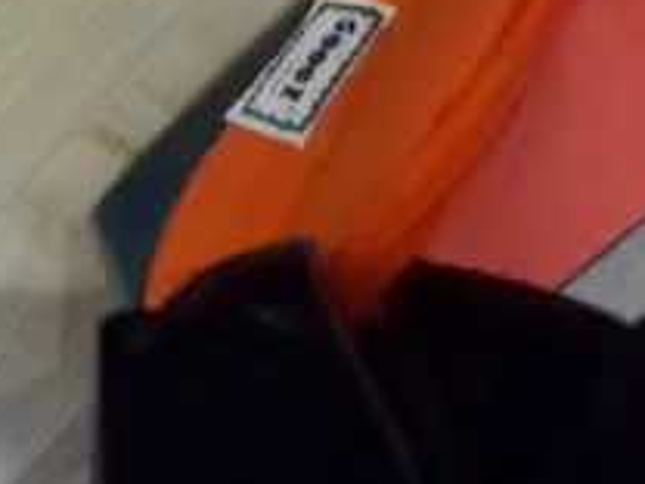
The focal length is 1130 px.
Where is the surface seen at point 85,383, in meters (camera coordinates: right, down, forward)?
(-0.054, 0.033, 0.257)

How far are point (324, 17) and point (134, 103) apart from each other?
55 millimetres

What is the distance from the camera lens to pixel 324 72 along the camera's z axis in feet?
0.770

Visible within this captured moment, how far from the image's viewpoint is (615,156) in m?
0.237

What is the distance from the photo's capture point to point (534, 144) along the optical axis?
225 millimetres

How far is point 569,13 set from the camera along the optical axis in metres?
0.218

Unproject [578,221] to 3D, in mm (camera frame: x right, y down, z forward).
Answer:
(49, -4, 241)

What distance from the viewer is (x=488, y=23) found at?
21.2cm

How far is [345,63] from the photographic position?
0.233 m

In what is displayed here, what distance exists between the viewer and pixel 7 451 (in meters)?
0.250

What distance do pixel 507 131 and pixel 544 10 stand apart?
2.2cm

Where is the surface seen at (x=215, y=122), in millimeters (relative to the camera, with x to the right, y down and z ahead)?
(-26, -29, 275)

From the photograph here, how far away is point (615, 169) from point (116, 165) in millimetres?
108

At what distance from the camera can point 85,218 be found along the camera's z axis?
263mm

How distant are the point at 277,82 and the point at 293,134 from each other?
0.58 inches

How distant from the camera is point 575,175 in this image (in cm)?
23.5
